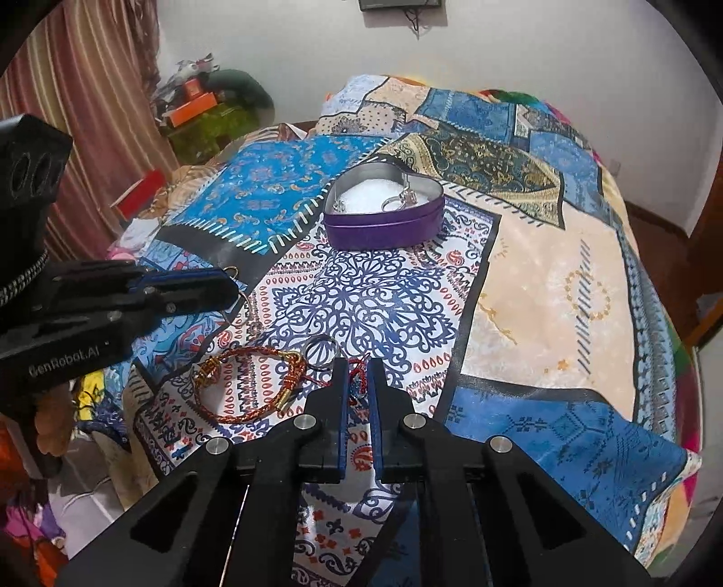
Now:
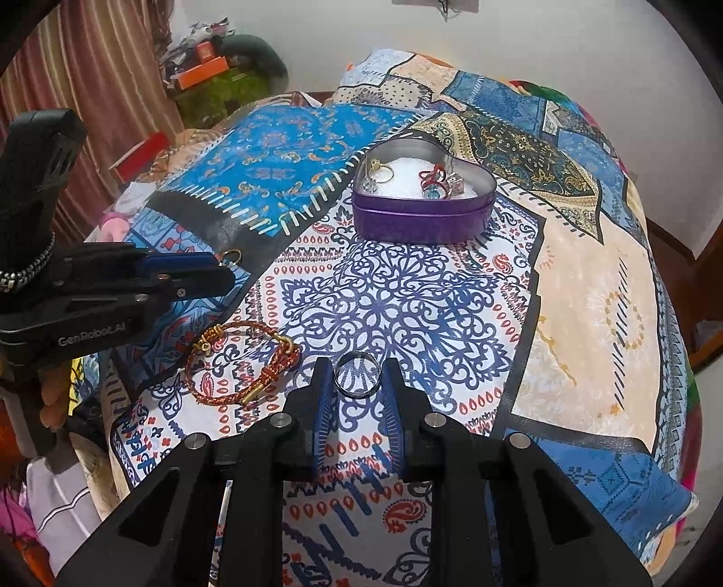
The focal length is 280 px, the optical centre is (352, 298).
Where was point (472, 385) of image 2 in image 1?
[425, 349]
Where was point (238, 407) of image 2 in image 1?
[240, 382]
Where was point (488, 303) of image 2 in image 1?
[436, 286]
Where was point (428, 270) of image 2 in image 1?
[387, 268]
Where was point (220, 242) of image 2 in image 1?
[220, 261]
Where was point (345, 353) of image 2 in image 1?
[320, 334]
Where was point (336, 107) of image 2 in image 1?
[314, 140]
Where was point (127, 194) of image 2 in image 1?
[130, 231]
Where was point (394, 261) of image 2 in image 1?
[359, 264]
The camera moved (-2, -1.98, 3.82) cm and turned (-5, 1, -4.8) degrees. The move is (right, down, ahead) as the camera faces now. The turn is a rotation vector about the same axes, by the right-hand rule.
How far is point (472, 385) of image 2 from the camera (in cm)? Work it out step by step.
In image 1: (425, 349)
Lens distortion: too large to triangulate
Depth: about 11.3 cm
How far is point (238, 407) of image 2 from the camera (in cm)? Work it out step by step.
In image 1: (240, 382)
Lens distortion: too large to triangulate
Depth: about 11.3 cm
